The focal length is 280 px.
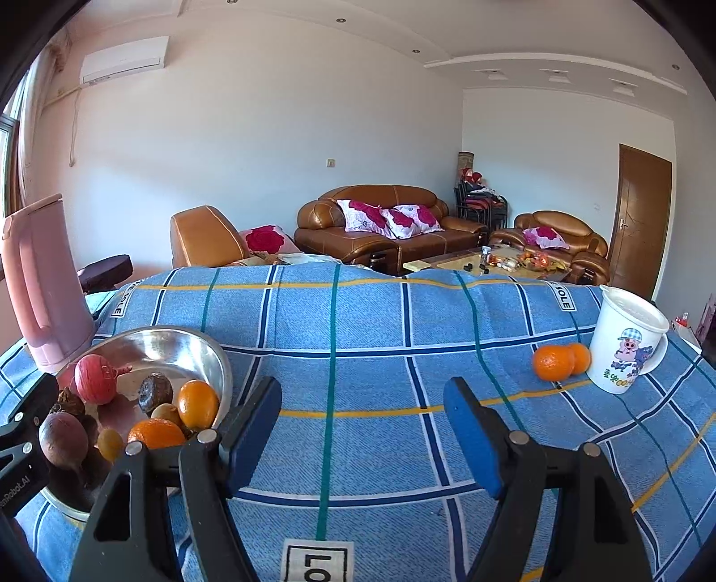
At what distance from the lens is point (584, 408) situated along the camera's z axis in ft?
0.63

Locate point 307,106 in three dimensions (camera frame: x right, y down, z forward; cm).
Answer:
(-53.0, -201.0, 216.2)

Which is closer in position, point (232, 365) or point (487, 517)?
point (487, 517)

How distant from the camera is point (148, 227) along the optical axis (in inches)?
66.76

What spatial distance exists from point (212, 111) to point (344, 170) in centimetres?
154.6

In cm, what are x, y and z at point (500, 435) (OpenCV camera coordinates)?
(4.3, 3.9, 7.0)

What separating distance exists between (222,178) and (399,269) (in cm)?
174.1

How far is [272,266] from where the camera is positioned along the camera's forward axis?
1.076ft

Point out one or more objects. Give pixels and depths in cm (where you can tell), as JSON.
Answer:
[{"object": "white mug", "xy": [627, 345]}, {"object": "bowl", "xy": [215, 354], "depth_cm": 21.8}]

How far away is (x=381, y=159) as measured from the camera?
9.685ft

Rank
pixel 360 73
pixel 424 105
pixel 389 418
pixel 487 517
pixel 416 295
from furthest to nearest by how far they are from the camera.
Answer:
pixel 424 105 > pixel 360 73 > pixel 416 295 > pixel 389 418 > pixel 487 517

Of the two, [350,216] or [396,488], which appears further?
[350,216]

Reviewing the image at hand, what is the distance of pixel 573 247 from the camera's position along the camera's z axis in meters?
2.50

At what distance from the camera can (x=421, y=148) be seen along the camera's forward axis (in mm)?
3276

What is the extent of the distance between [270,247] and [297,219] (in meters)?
0.91

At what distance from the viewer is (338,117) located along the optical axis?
2418 mm

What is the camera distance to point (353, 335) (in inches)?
11.37

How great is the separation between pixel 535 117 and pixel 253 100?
148.63 inches
